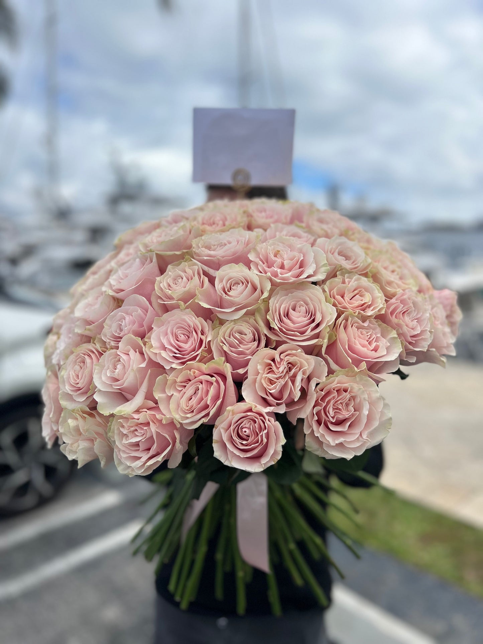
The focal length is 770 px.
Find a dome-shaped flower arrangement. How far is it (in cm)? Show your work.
Pixel: (239, 370)
Opposite edges: (120, 470), (394, 245)
Size in pixels = √((394 − 120)² + (470 − 245)²) = 355 px
True size ≈ 41.8 cm
Distance = focal length × true size / size in pixels = 770 × 41.8 / 355 = 90.7 cm
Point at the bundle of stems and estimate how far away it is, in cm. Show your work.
Pixel: (225, 538)
Opposite edges: (134, 538), (343, 534)
Size in pixels = √((343 − 134)² + (538 − 534)²) = 209 px
True size ≈ 30.4 cm
Distance = focal length × true size / size in pixels = 770 × 30.4 / 209 = 112.0 cm
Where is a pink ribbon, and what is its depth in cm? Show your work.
Pixel: (244, 518)
Opposite edges: (208, 481), (268, 571)
Size in pixels = √((268 − 208)² + (571 − 481)²) = 108 px
True size ≈ 14.9 cm
Distance = focal length × true size / size in pixels = 770 × 14.9 / 108 = 106.2 cm
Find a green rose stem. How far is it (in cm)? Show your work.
Pixel: (237, 557)
Opposite edges: (231, 485), (243, 614)
Size in pixels = √((243 − 231)² + (614 − 485)²) = 130 px
True size ≈ 18.4 cm
Distance = focal length × true size / size in pixels = 770 × 18.4 / 130 = 109.0 cm
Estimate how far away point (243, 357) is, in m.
0.86
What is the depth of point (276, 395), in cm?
85.9
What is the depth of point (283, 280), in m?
0.89
